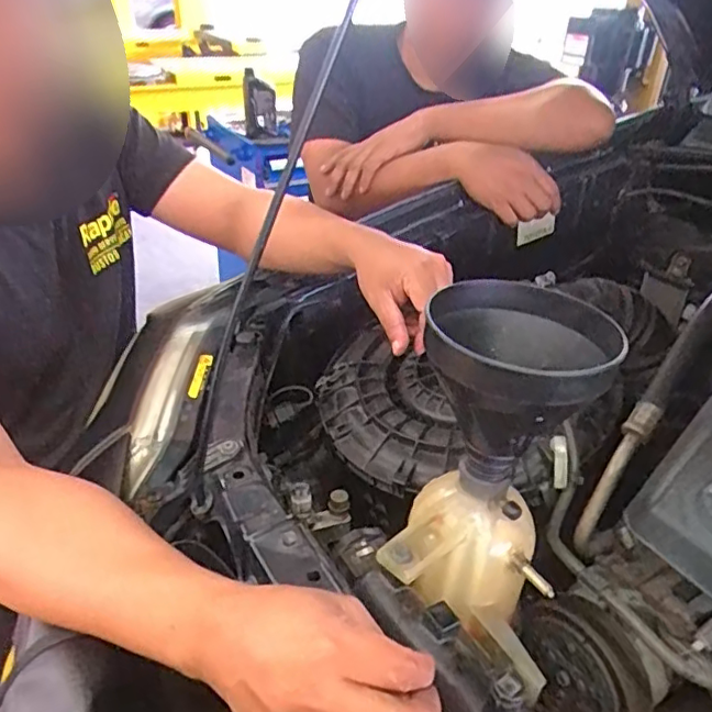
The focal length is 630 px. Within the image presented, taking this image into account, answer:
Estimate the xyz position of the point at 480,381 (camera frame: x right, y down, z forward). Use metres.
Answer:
(0.077, 0.016, 0.390)

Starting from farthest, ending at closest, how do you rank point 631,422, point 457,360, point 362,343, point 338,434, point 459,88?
point 459,88 > point 362,343 > point 338,434 > point 631,422 > point 457,360

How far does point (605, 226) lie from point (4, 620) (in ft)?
3.409

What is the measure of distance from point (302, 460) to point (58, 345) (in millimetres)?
387

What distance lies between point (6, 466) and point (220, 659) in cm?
23.6

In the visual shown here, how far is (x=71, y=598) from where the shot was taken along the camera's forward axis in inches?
15.48

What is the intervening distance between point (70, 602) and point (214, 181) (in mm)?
541

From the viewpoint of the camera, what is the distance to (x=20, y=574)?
0.400 metres

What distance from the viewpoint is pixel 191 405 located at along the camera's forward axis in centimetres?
62.9

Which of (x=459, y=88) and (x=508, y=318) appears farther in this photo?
(x=459, y=88)

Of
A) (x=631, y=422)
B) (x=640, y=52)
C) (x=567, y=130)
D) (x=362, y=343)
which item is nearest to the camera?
(x=631, y=422)

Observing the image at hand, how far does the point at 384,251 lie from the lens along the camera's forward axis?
576mm

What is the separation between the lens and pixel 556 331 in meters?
0.472

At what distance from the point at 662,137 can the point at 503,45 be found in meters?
0.307

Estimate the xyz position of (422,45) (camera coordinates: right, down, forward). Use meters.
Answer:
(0.097, -0.455, 0.921)

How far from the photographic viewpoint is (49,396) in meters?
0.742

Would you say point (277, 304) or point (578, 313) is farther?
point (277, 304)

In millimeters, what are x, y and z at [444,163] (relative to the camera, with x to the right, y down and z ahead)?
(128, -279, 911)

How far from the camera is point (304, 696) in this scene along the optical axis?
1.029 ft

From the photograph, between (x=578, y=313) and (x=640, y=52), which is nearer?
(x=578, y=313)

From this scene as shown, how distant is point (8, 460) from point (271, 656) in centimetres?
27.7

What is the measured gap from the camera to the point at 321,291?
0.783 m

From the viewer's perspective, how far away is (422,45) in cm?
92.1
